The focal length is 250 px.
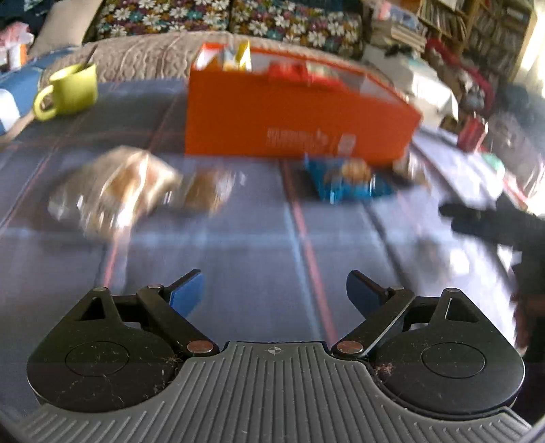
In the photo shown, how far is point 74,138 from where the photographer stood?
253 millimetres

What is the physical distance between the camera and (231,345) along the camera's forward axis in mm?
61

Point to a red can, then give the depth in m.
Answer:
(472, 131), 0.531 m

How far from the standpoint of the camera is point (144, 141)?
27.2 centimetres

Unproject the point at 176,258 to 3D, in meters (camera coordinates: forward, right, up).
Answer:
(0.179, -0.076, -0.033)

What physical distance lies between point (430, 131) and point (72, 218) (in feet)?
2.501

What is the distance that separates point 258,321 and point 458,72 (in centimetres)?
173.1

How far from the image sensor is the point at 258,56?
13.29 inches

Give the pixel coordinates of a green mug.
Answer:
(68, 90)

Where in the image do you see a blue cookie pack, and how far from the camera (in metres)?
(346, 184), 0.258 metres

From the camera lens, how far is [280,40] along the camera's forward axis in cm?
105.6

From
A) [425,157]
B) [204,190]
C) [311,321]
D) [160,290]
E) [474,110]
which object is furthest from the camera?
[474,110]

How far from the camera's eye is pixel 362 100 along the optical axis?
24.6 centimetres

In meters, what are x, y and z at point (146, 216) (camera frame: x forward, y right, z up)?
(0.198, -0.113, -0.002)

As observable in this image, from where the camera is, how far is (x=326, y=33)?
3.626 ft

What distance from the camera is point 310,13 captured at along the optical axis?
1.085m

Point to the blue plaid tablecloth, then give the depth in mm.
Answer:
(238, 259), 192 mm

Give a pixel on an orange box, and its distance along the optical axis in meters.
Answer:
[290,116], 0.250 meters

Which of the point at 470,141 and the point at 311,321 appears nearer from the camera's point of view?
the point at 311,321

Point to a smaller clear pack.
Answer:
[208, 187]

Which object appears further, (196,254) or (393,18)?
(393,18)

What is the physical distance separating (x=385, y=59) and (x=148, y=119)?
1215mm

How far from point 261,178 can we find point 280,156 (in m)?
0.040
